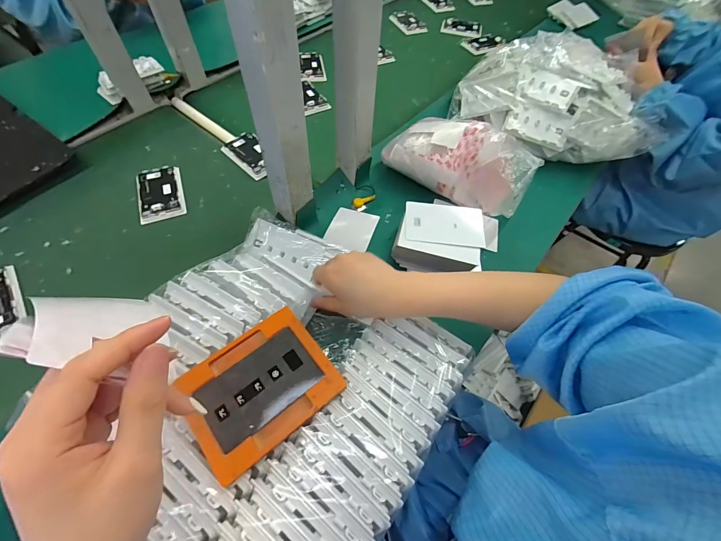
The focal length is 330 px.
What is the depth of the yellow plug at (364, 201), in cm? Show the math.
Edge pixels: (352, 203), (374, 199)
Actual size ≈ 3.7 cm
Size in pixels = sqrt((374 - 352)^2 + (203 - 199)^2) = 22 px
Depth = focal length * actual size / size in pixels = 330 * 3.7 / 22 = 55.5 cm
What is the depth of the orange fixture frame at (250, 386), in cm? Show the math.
Edge pixels: (197, 443), (321, 348)
Actual size ≈ 15.1 cm
Size in pixels = sqrt((321 - 197)^2 + (443 - 348)^2) = 156 px
Depth = focal length * actual size / size in pixels = 330 * 15.1 / 156 = 31.9 cm
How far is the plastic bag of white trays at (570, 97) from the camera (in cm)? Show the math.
Edge pixels: (464, 75), (664, 138)
Actual size ≈ 36.0 cm
Size in pixels = sqrt((664 - 464)^2 + (138 - 75)^2) = 210 px
Depth = focal length * actual size / size in pixels = 330 * 36.0 / 210 = 56.6 cm
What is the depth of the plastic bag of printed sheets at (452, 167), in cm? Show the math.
Edge pixels: (392, 138), (518, 206)
Actual size ≈ 21.7 cm
Size in pixels = sqrt((518 - 392)^2 + (206 - 138)^2) = 143 px
Depth = focal length * actual size / size in pixels = 330 * 21.7 / 143 = 50.1 cm
